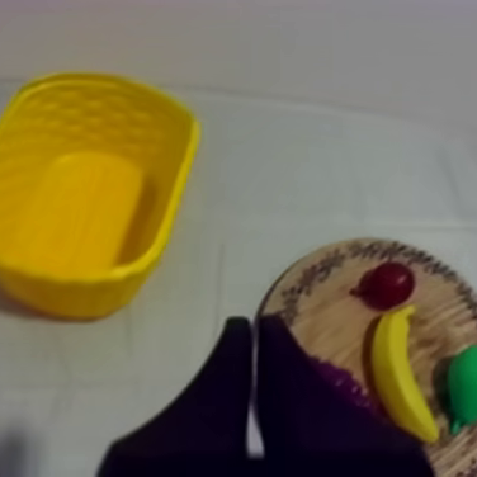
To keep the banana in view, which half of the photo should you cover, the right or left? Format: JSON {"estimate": "left"}
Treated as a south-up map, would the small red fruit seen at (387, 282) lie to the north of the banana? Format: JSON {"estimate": "no"}
